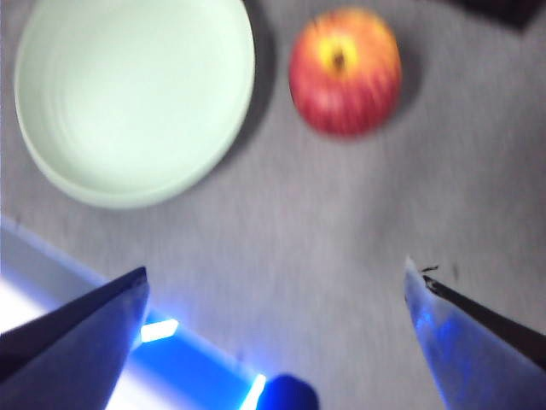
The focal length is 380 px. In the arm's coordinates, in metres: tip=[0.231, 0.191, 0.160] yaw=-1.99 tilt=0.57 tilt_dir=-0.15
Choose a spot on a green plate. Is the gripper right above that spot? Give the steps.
Green plate: at (133, 89)
Going straight down, the gripper lands at: (313, 275)
Error right in the image ≈ -0.147 m
Error up in the image ≈ 0.150 m
Image right, in the arm's axes = (cos(yaw), sin(yaw)) = (cos(-1.99), sin(-1.99)) = (-0.407, -0.913)
Image up, in the arm's axes = (-sin(yaw), cos(yaw)) = (0.913, -0.407)
Move = error right × image right + error up × image up = -0.147 × (-0.407, -0.913) + 0.150 × (0.913, -0.407) = (0.197, 0.073) m
Goal = tip + move = (0.231, 0.191) + (0.197, 0.073) = (0.428, 0.264) m
Length of the move = √(0.197² + 0.073²) = 0.210 m
Lined up (within 0.02 m)? 0.210 ≥ 0.02, so no
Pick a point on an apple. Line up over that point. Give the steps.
Apple: at (345, 68)
Going straight down, the gripper lands at: (313, 275)
Error right in the image ≈ 0.026 m
Error up in the image ≈ 0.122 m
Image right, in the arm's axes = (cos(yaw), sin(yaw)) = (cos(-1.99), sin(-1.99)) = (-0.407, -0.913)
Image up, in the arm's axes = (-sin(yaw), cos(yaw)) = (0.913, -0.407)
Move = error right × image right + error up × image up = 0.026 × (-0.407, -0.913) + 0.122 × (0.913, -0.407) = (0.101, -0.073) m
Goal = tip + move = (0.231, 0.191) + (0.101, -0.073) = (0.332, 0.118) m
Length of the move = √(0.101² + (-0.073)²) = 0.125 m
Lined up before the move (within 0.02 m)? 0.125 ≥ 0.02, so no
